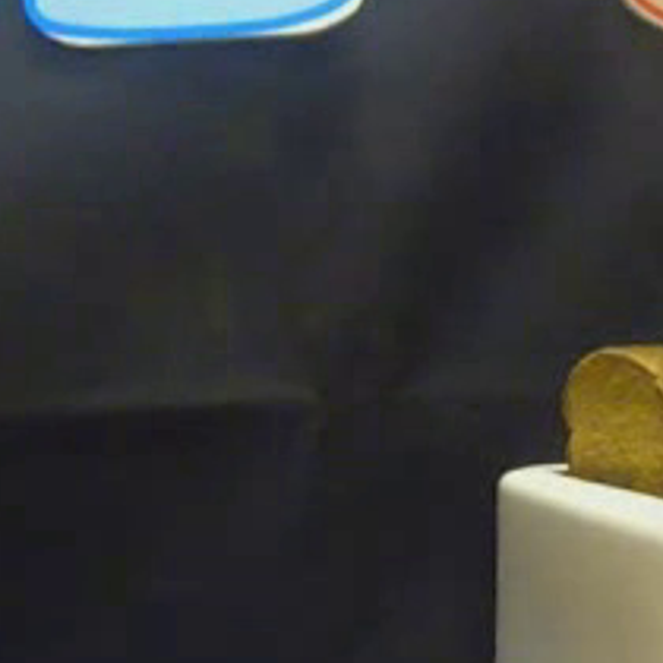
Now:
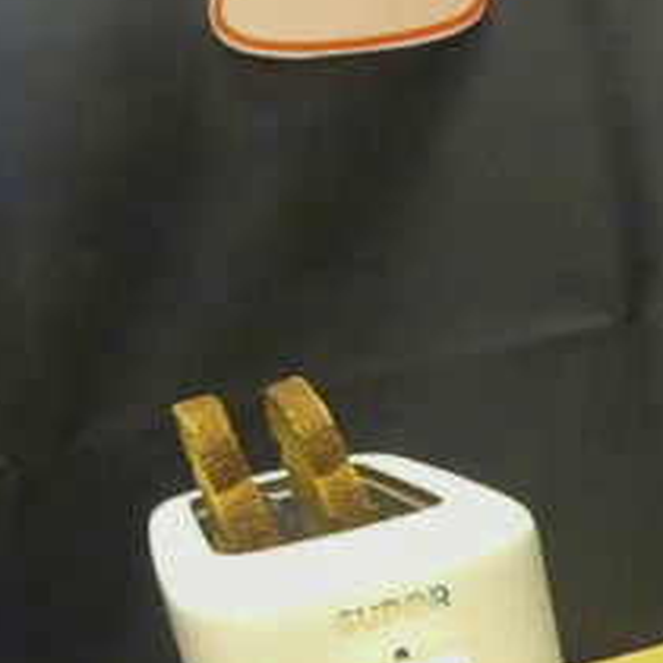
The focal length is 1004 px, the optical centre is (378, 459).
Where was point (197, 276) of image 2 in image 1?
[561, 238]
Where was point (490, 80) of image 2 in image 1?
out of view
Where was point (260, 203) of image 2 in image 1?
[640, 175]
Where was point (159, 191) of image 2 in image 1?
[542, 139]
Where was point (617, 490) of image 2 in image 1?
out of view
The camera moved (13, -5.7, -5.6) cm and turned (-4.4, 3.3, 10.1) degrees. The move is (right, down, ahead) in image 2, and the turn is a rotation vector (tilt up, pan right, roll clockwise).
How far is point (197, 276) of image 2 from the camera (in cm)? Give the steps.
In image 1: (561, 238)
Lens distortion: too large to triangulate
Depth ≈ 50.1 cm
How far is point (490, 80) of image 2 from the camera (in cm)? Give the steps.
In image 1: out of view, so can't triangulate
Depth ≈ 52.6 cm
